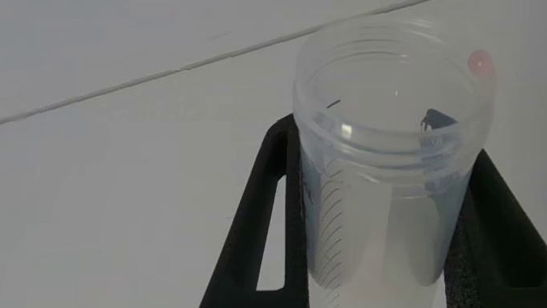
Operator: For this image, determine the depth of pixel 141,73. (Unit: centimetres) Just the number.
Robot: 45.0
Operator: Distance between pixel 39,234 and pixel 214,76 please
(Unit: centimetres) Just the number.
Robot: 20.1
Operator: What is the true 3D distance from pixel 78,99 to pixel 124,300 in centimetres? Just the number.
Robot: 18.1
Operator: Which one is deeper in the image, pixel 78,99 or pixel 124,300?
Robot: pixel 78,99
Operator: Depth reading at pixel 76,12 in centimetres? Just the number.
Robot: 49.5
